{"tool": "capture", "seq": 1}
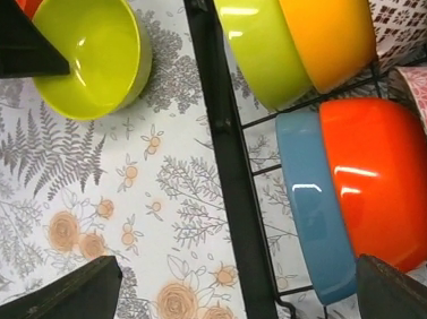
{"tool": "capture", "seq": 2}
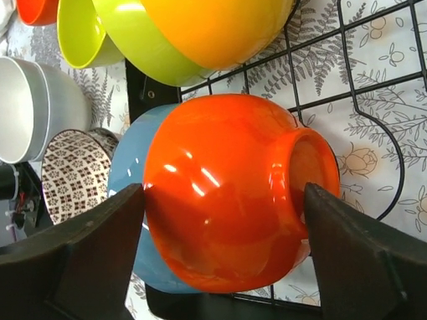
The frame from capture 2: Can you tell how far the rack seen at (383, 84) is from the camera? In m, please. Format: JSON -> {"answer_m": 0.191}
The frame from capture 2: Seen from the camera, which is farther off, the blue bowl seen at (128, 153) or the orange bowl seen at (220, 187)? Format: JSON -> {"answer": "blue bowl"}
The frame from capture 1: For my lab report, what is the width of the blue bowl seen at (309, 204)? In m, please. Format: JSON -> {"answer_m": 0.021}
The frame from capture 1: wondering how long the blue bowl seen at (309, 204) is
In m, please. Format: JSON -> {"answer_m": 0.104}
